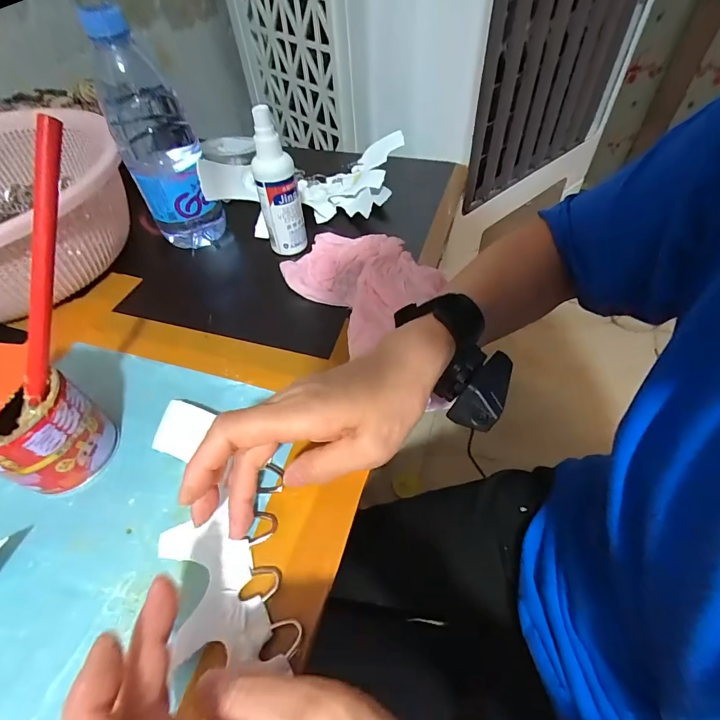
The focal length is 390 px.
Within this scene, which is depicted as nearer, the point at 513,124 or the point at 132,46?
the point at 132,46

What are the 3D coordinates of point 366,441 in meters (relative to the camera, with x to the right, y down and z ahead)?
(0.003, 0.044, 0.211)

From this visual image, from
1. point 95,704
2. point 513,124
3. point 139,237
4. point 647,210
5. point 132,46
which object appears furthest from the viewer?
point 513,124

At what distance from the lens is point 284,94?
78.9cm

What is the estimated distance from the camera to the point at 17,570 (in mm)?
239

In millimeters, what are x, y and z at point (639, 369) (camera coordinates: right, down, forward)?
(781, 27, 1096)

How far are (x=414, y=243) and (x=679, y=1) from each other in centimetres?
100.9

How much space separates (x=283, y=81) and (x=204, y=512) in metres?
0.83

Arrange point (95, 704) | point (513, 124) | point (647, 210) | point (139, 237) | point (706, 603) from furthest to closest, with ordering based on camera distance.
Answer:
point (513, 124) → point (139, 237) → point (647, 210) → point (706, 603) → point (95, 704)

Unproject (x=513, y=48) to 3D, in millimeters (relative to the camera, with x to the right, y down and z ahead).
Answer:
(225, -457, 576)

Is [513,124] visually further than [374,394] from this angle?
Yes

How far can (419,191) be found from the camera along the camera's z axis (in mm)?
544

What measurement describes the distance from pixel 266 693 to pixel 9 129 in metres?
0.63

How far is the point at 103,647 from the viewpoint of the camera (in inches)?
5.39

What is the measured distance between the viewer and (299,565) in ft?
0.76

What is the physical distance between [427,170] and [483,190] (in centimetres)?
33.4

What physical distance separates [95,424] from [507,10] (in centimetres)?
67.1

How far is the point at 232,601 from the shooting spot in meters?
0.22

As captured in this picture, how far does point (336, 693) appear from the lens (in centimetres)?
13.9

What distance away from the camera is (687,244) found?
0.22 metres

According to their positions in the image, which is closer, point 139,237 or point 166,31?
point 139,237

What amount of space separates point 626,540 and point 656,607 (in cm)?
3.8

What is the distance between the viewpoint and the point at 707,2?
36.08 inches
